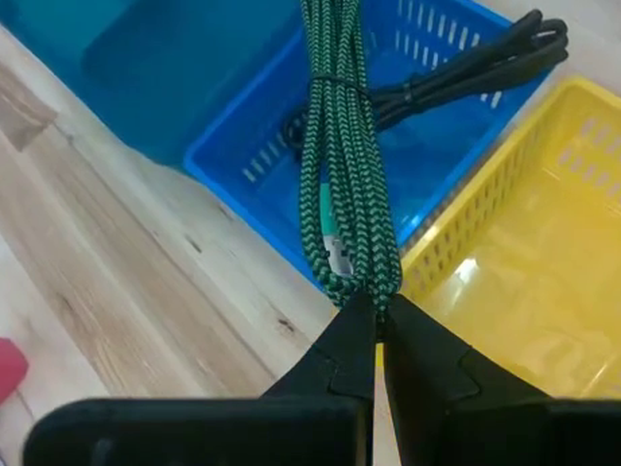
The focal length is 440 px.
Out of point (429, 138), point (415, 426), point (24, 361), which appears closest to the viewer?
point (415, 426)

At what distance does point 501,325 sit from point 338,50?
0.517 feet

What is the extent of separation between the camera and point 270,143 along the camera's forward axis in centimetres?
25.6

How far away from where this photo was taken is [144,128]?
0.31 meters

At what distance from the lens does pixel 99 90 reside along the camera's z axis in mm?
327

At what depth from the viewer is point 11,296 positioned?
0.30 metres

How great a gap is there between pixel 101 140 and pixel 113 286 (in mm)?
107

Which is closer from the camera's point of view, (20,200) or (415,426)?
(415,426)

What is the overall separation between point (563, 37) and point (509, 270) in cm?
11.3

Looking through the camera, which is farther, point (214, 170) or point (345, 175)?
point (214, 170)

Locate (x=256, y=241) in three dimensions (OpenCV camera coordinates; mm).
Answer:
(-32, 5, 265)

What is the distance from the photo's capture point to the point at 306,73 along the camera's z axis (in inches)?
9.57

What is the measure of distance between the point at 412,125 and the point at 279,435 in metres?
0.25

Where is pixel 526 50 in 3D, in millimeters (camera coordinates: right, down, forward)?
(92, -78, 181)

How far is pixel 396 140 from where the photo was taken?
259 millimetres

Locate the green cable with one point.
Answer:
(341, 164)

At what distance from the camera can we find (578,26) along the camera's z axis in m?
0.25

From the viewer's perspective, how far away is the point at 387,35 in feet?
0.86
